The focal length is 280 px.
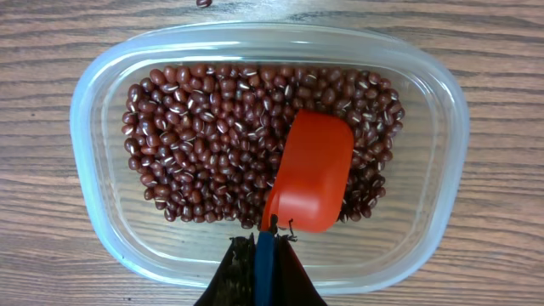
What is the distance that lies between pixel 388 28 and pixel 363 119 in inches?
2.58

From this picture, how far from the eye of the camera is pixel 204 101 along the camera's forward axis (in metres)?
0.129

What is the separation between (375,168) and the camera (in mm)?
151

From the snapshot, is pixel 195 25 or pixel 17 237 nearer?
pixel 195 25

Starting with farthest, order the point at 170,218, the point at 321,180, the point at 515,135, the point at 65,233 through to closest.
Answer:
the point at 65,233, the point at 515,135, the point at 170,218, the point at 321,180

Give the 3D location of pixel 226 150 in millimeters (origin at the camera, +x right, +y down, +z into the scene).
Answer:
(-22, 0, 142)

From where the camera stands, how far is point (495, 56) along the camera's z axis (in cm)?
16.4

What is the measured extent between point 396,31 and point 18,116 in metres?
0.250

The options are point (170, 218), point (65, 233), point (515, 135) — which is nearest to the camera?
point (170, 218)

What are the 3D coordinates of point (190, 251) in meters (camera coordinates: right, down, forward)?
(-0.062, 0.078, 0.217)

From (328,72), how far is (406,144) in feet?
0.288

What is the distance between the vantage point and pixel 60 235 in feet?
0.709

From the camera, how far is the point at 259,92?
13.2 cm

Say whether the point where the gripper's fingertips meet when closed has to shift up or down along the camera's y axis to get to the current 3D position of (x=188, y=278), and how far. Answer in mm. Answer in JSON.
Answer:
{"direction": "down", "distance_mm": 27}

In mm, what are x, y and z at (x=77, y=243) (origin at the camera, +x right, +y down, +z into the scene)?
(-153, 73, 218)

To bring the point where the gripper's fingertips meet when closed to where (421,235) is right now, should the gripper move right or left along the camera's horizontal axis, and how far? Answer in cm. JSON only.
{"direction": "right", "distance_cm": 6.8}

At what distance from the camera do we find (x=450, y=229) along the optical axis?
20.4 cm

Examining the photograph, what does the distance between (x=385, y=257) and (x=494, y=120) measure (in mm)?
122

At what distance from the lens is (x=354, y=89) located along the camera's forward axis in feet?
0.432

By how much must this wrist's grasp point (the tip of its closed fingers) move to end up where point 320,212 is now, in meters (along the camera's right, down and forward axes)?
(0.021, -0.009, 0.022)

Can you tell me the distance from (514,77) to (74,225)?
0.322m

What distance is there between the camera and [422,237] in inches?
4.82

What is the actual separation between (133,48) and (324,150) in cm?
8.6

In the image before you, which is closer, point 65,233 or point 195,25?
point 195,25

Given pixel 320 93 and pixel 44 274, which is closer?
pixel 320 93

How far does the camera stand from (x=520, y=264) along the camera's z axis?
8.38 inches

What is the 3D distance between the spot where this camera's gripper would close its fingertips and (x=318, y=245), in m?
0.127
